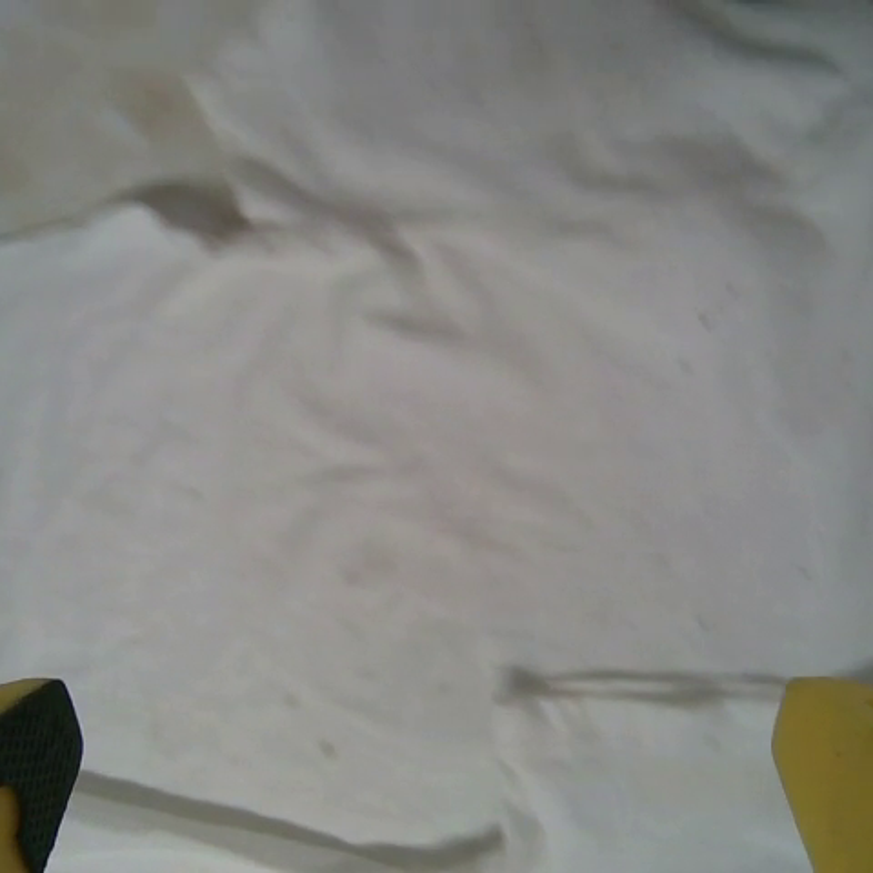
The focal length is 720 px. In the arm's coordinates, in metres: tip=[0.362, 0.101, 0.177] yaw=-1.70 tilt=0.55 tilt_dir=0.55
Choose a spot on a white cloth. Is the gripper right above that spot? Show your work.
White cloth: at (593, 359)
Spot straight below the gripper: (594, 531)
Offset right in the picture ≈ 0.000 m
Offset up in the picture ≈ 0.059 m
Picture right, in the arm's axes = (cos(yaw), sin(yaw)) = (cos(-1.70), sin(-1.70)) = (-0.129, -0.992)
Picture up, in the arm's axes = (-sin(yaw), cos(yaw)) = (0.992, -0.129)
Move = offset right × picture right + offset up × picture up = 0.000 × (-0.129, -0.992) + 0.059 × (0.992, -0.129) = (0.059, -0.008) m
New position = tip + move = (0.362, 0.101) + (0.059, -0.008) = (0.421, 0.093) m
Length of the move = √(0.059² + (-0.008)²) = 0.060 m
Lined up (within 0.02 m)? 0.060 ≥ 0.02, so no
